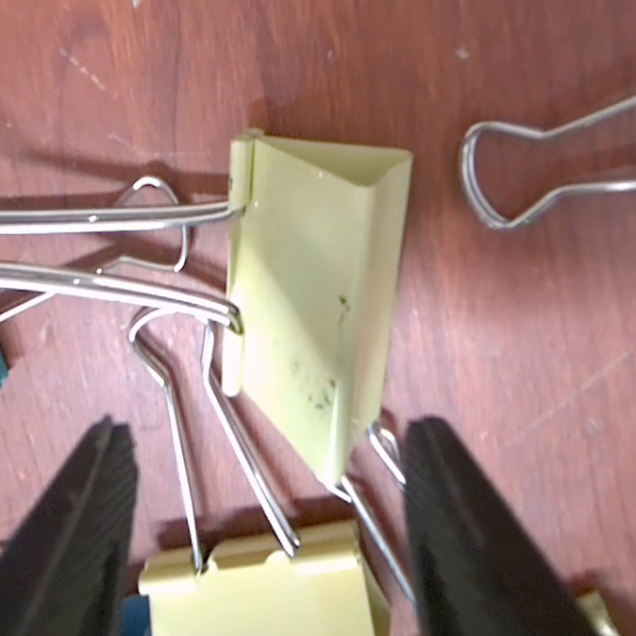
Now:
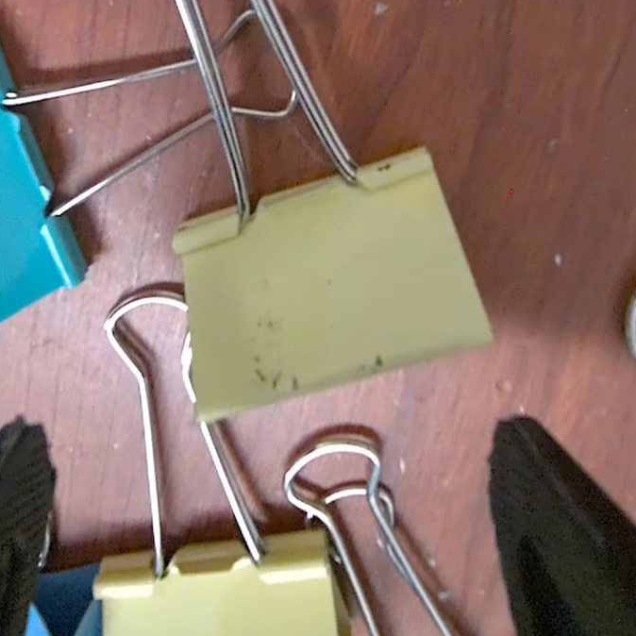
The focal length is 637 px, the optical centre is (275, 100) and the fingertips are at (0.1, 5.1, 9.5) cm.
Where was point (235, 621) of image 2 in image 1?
[275, 612]
